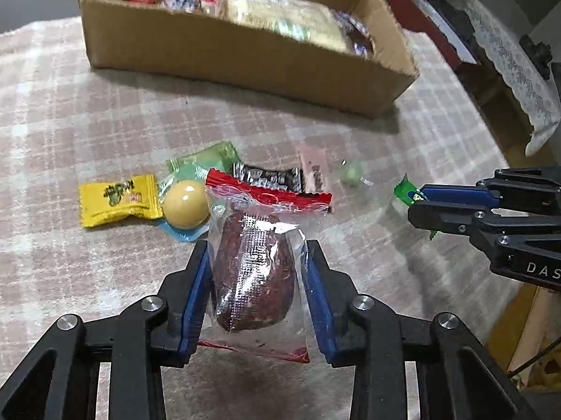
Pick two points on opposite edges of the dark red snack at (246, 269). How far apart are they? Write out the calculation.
Physical span ≈ 3.1 cm
Endpoints: (213, 272), (295, 266)
Span in the image = √((295 - 213)² + (272 - 266)²) = 82 px
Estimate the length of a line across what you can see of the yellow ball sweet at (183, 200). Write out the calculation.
Physical span ≈ 2.6 cm
Endpoints: (179, 182), (190, 228)
Span in the image = √((190 - 179)² + (228 - 182)²) = 47 px
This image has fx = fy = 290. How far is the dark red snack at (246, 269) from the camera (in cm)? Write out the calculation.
Distance = focal length · physical span / span in the image = 290 · 3.1 / 82 = 11.0 cm
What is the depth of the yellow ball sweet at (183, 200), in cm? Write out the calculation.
Distance = focal length · physical span / span in the image = 290 · 2.6 / 47 = 16.0 cm
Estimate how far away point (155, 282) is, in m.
0.140
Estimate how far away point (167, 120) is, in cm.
18.3
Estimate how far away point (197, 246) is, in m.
0.111
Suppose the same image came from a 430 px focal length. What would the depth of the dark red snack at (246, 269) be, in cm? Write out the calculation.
Distance = focal length · physical span / span in the image = 430 · 3.1 / 82 = 16.3 cm
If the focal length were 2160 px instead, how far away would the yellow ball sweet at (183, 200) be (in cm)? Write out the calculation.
Distance = focal length · physical span / span in the image = 2160 · 2.6 / 47 = 119.5 cm
